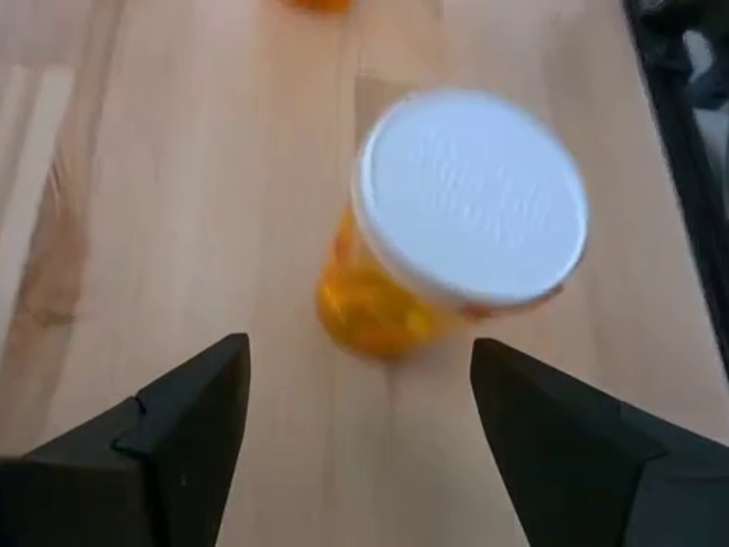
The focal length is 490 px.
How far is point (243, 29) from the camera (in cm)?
18.8
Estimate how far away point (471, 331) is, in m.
0.162
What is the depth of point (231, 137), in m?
0.170
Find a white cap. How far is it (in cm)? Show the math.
Pixel: (467, 189)
Endpoints: (352, 193), (586, 202)
Apparent span = sqrt((586 - 352)**2 + (202 - 193)**2) = 234 px
Physical span ~ 4.9 cm
Depth = focal length * physical span / apparent span = 490 * 4.9 / 234 = 10.3 cm
